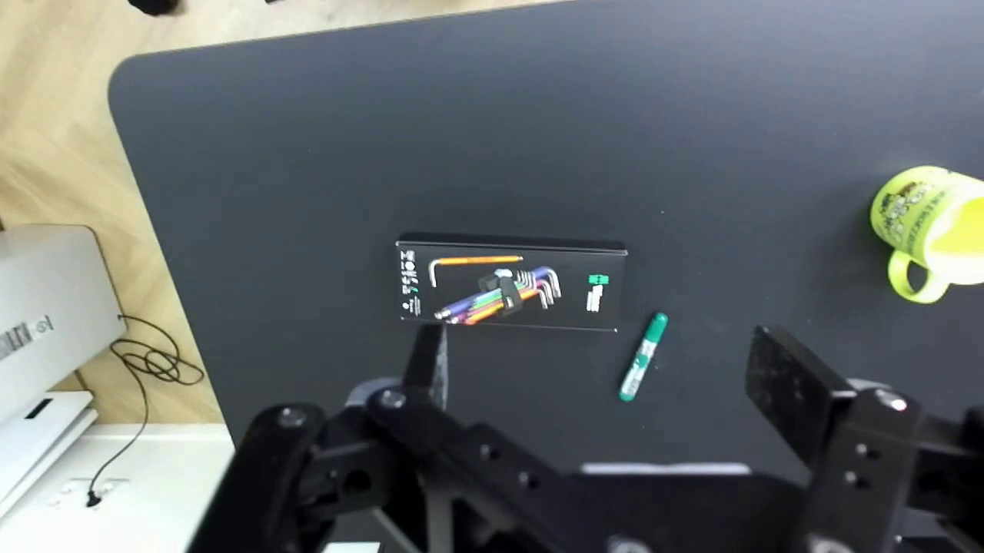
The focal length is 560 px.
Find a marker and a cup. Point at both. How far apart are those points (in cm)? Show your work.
Marker: at (654, 332), depth ≈ 64.2 cm
Cup: at (927, 208), depth ≈ 49.6 cm
Gap in the image plane ≈ 23.3 cm
Depth gap = 64.2 − 49.6 = 14.6 cm
Straight-line distance = √(gap in the image plane² + depth gap²) = √(23.3² + 14.6²) = 27.5 cm
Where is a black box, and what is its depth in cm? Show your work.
Pixel: (477, 279)
Edge pixels: (399, 277), (621, 286)
Size in pixels = √((621 − 399)² + (286 − 277)²) = 222 px
Physical size ≈ 24.0 cm
Depth = focal length × physical size / size in pixels = 560 × 24.0 / 222 = 60.5 cm
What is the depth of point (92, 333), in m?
1.53
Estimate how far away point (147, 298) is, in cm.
160.3
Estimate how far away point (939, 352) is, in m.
0.64
